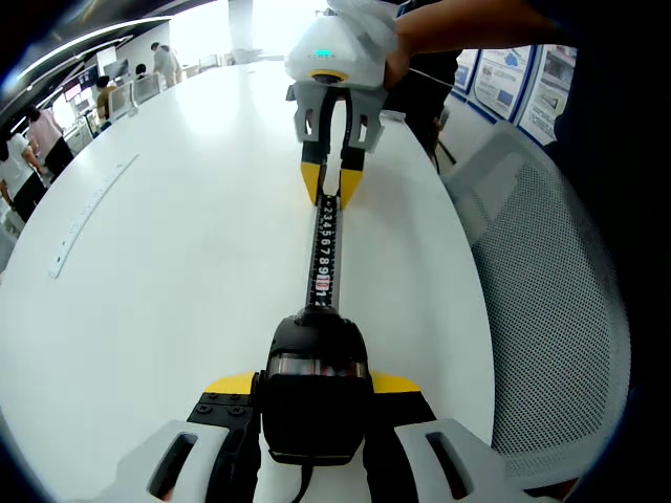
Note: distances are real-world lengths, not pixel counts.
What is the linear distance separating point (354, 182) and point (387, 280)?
9.8cm

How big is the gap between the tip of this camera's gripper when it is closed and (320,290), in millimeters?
70

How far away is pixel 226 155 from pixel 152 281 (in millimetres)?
226

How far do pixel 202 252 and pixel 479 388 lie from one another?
12.00 inches

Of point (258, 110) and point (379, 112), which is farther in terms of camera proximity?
point (258, 110)

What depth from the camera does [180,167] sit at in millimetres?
288

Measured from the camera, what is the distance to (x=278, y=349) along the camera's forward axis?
0.297 feet

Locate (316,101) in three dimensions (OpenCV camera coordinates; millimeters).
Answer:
(-9, -156, 169)

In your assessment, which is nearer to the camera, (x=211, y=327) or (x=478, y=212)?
(x=211, y=327)

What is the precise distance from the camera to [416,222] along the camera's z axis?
24.1 cm

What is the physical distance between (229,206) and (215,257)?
0.07 meters

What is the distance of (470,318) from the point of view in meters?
0.18

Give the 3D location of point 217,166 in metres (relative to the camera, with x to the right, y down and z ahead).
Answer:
(-0.163, -0.150, 0.284)

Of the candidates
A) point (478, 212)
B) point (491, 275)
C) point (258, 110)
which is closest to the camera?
point (491, 275)

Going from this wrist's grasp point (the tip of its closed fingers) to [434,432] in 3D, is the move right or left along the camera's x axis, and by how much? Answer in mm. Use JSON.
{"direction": "right", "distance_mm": 32}

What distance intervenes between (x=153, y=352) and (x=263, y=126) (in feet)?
1.35

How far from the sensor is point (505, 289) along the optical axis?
200 millimetres

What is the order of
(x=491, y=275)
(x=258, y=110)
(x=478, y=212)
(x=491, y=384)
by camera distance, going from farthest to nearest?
(x=258, y=110)
(x=478, y=212)
(x=491, y=275)
(x=491, y=384)

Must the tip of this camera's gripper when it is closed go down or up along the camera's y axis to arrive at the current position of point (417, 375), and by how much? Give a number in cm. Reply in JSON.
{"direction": "down", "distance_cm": 3.2}

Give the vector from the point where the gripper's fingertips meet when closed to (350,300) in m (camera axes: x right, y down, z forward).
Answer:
(0.018, -0.029, 0.073)

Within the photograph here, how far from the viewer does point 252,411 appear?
6.8 centimetres

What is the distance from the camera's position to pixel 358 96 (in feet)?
0.50

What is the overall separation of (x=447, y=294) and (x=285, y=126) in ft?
1.27

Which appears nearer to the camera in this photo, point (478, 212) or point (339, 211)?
point (339, 211)

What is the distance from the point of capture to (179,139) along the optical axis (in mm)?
347

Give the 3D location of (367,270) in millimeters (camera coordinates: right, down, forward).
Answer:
(39, 5, 204)

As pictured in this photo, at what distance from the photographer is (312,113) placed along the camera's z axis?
17.8cm
